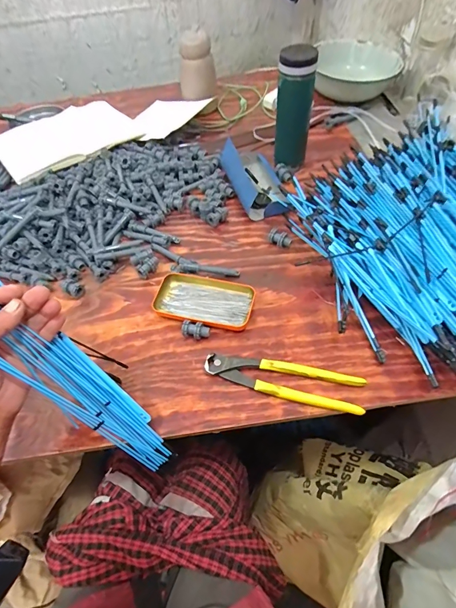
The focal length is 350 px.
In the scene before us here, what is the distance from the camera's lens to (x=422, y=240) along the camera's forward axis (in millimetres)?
489

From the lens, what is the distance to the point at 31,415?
45.2cm

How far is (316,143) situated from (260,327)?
496 millimetres

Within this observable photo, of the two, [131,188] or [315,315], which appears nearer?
[315,315]

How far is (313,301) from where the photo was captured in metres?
0.53

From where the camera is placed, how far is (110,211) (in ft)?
2.14

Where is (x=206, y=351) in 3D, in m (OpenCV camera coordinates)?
(-0.031, 0.068, 0.491)

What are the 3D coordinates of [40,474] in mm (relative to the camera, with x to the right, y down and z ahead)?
(-411, 372, 726)

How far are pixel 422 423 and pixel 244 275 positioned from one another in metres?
0.78

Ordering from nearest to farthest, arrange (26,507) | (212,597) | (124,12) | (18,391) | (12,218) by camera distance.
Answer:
(18,391), (212,597), (12,218), (26,507), (124,12)

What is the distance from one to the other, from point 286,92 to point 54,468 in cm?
87.8

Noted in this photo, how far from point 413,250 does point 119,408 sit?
435 millimetres

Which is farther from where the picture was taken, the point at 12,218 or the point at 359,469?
the point at 359,469

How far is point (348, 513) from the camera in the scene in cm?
57.3

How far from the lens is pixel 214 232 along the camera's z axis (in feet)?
2.10

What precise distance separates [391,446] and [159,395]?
2.734ft

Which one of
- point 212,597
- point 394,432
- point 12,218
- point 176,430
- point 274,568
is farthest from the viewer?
point 394,432

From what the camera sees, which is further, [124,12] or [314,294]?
[124,12]

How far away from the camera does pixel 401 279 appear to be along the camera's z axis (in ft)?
1.59

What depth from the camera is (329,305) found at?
20.75 inches

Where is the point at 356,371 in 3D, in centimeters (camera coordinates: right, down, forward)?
(17.0, 9.1, 46.2)

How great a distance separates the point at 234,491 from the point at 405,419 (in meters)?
0.66

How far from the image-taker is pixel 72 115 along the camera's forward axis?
2.839 feet
